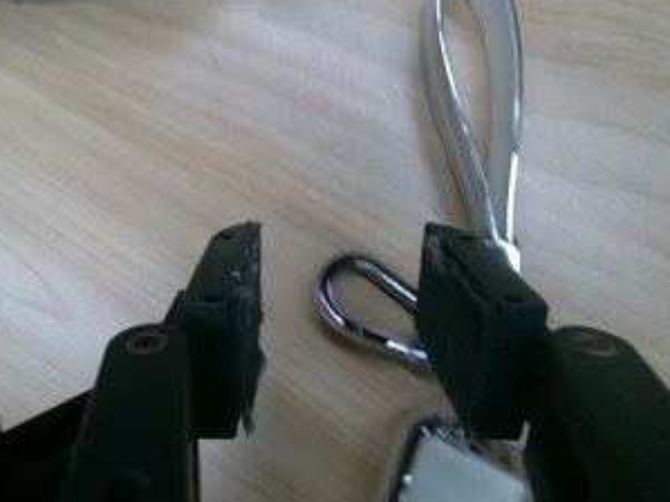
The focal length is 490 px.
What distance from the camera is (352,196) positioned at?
13.5 centimetres

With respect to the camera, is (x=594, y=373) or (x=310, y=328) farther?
(x=310, y=328)

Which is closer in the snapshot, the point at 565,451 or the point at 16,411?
the point at 565,451

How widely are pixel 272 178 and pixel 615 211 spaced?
3.73 inches

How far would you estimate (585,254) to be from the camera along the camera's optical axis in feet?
0.452

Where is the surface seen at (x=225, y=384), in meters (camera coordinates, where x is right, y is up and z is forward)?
(-0.017, -0.021, 0.075)

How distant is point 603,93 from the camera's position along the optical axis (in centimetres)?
14.0

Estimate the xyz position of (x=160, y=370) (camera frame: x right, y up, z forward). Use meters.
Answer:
(-0.023, -0.016, 0.063)

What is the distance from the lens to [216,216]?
0.132 m

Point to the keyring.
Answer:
[471,122]

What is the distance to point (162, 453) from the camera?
0.166 feet

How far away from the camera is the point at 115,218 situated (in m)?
0.131

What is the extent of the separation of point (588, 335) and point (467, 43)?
0.095m

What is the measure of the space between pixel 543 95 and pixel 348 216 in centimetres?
6.4

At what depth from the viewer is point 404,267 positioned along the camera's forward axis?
0.442 feet

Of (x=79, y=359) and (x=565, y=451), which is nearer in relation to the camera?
(x=565, y=451)

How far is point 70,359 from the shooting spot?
0.129m

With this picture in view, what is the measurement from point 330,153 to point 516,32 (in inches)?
2.46
